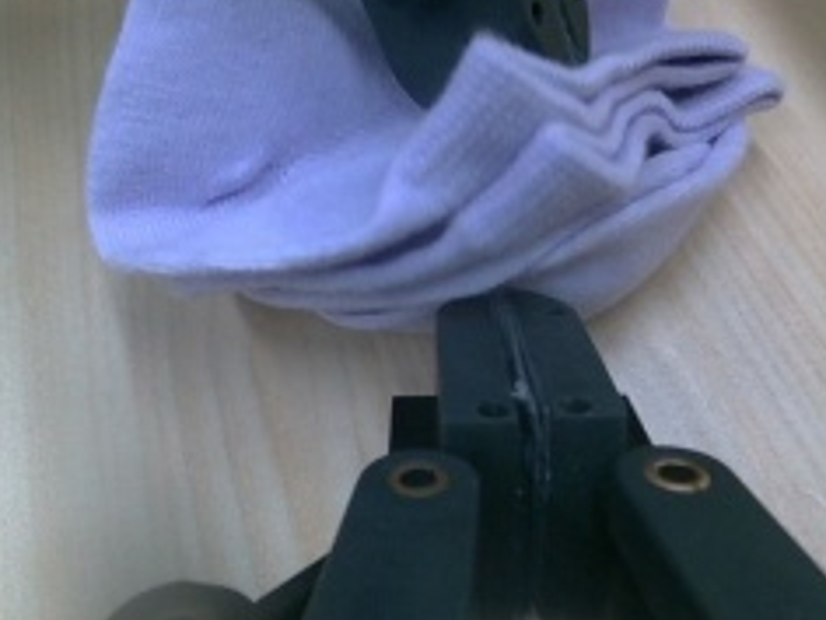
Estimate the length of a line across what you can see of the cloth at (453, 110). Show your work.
Physical span ≈ 9.1 cm
Opposite edges: (99, 110), (757, 110)
Span in pixels = 757 - 99 = 658 px
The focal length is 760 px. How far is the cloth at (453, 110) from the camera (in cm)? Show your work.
Distance = focal length · physical span / span in pixels = 760 · 9.1 / 658 = 10.5 cm
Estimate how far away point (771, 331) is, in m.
0.116
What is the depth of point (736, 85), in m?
0.108
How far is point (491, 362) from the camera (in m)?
0.080
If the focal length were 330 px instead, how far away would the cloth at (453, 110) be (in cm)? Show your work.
Distance = focal length · physical span / span in pixels = 330 · 9.1 / 658 = 4.6 cm
